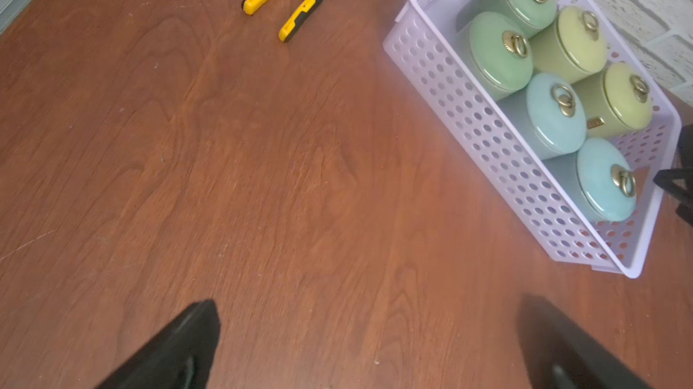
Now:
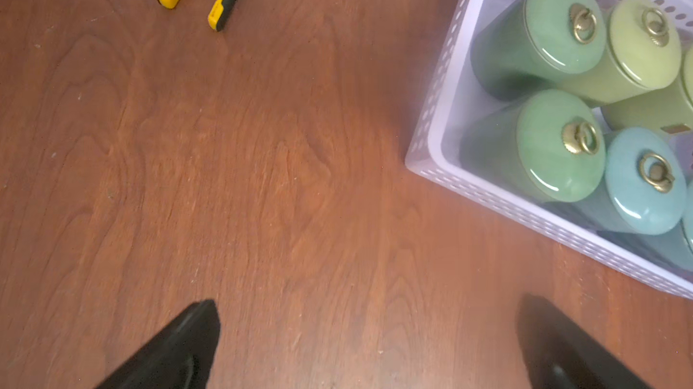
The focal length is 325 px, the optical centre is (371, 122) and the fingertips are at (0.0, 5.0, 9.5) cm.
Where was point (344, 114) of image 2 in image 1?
[374, 137]
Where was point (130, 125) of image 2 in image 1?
[194, 101]
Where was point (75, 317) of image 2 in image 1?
[104, 266]
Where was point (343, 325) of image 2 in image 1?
[347, 328]
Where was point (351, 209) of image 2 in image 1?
[369, 221]
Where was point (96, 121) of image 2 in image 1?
[166, 90]
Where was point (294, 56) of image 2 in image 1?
[341, 79]
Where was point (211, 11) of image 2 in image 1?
[285, 25]
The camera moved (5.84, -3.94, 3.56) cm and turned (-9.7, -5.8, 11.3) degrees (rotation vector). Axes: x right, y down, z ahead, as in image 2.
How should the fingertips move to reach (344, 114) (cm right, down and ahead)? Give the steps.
In image 1: (374, 137)
Lens distortion: small
Corrected for the turn = (374, 137) rotated by (9.7, 5.8, -11.3) degrees = (404, 78)
Disparity in x = 404 - 344 = 60 px
Pixels from centre = 404 - 371 = 33 px
Depth = (focal length × move right - pixels from centre × move ahead) / disparity = (325 × 5.84 - 33 × 3.56) / 60 = (1898 - 117.48) / 60 = 1780.52 / 60 = 29.7 cm
Right of the camera = (x - centre x) × depth / focal length = (344 - 371) × 29.7 / 325 = -2.5 cm
Down from the camera = (y - centre y) × depth / focal length = (114 - 122) × 29.7 / 325 = -0.7 cm
From the fingertips = (right, down, depth) - fingertips = (-2.5, -0.7, 29.7) - (0.0, 5.0, 9.5) = (-2.5, -5.7, 20.2) cm
Between the fingers? no
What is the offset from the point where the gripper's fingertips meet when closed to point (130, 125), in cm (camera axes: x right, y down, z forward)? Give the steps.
In image 1: (194, 101)
Lens distortion: small
Corrected for the turn = (194, 101) rotated by (9.7, 5.8, -11.3) degrees = (226, 79)
Disparity in x = 226 - 130 = 96 px
Pixels from centre = 226 - 371 = -145 px
Depth = (focal length × move right - pixels from centre × move ahead) / disparity = (325 × 5.84 - (-145) × 3.56) / 96 = (1898 - (-516.2)) / 96 = 2414.2 / 96 = 25.1 cm
Right of the camera ≈ -18.7 cm
Down from the camera ≈ 0.1 cm
From the fingertips = (right, down, depth) - fingertips = (-18.7, 0.1, 25.1) - (0.0, 5.0, 9.5) = (-18.7, -4.9, 15.6) cm
Between the fingers? no
